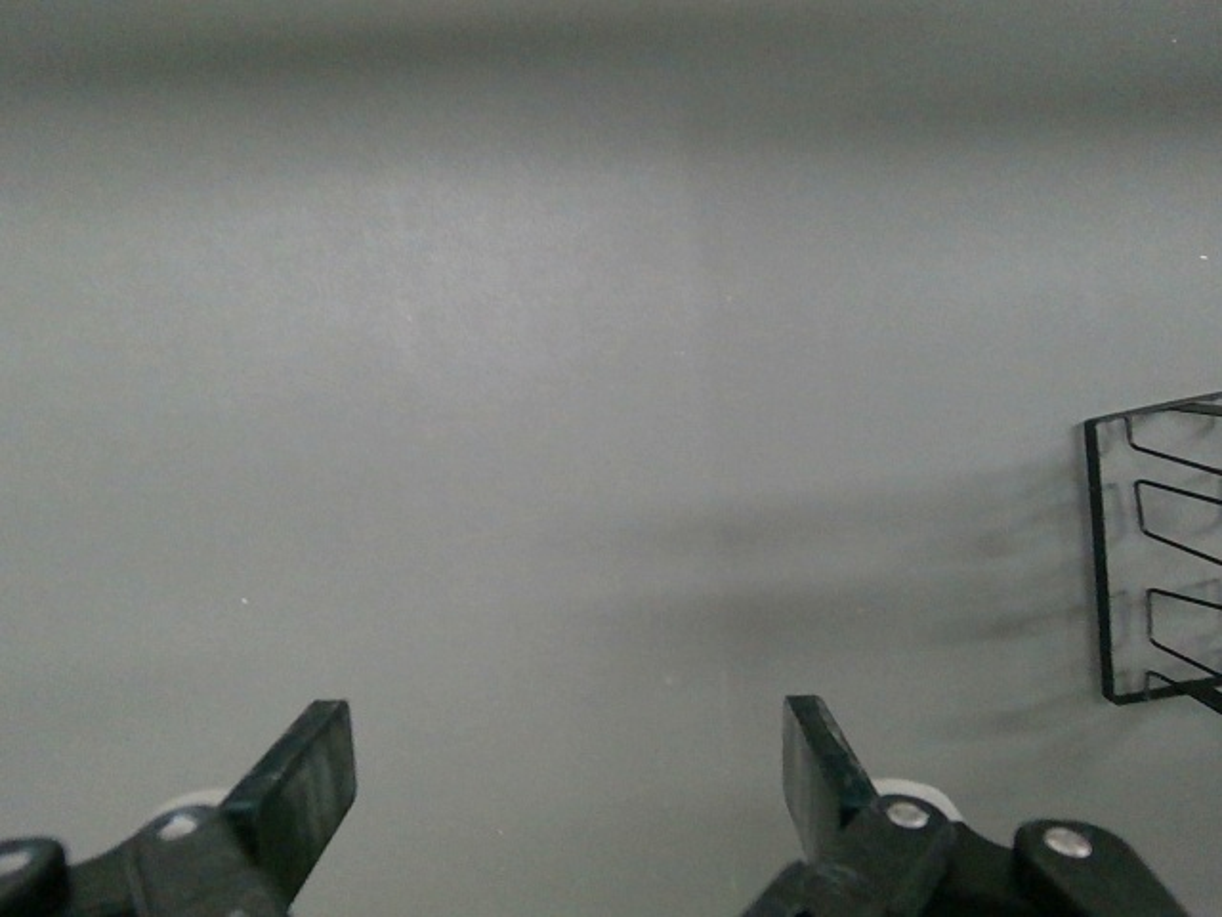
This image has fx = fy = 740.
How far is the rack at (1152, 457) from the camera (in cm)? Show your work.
Actual size ~ 23.1 cm
Edge pixels: (1153, 405), (1153, 698)
Apparent size = 698 - 405 = 293 px
Distance = focal length * actual size / apparent size = 740 * 23.1 / 293 = 58.3 cm
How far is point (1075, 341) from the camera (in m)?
0.539
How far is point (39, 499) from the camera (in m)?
0.542
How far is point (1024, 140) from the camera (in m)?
0.517
